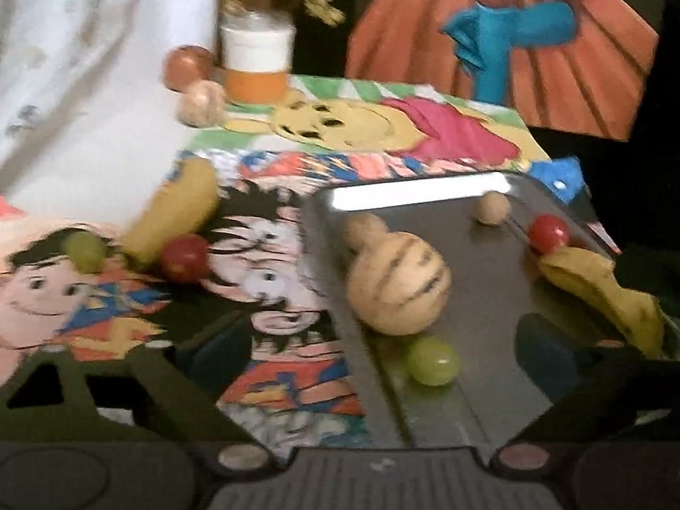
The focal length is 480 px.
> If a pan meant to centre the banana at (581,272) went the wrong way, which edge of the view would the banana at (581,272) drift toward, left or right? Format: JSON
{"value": "right"}
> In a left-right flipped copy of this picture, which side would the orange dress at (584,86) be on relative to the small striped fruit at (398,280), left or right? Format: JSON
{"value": "left"}
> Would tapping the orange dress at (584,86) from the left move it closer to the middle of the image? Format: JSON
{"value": "no"}
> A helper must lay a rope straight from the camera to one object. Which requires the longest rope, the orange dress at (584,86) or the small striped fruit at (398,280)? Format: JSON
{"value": "the orange dress"}
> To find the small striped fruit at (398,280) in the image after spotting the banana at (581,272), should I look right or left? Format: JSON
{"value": "left"}
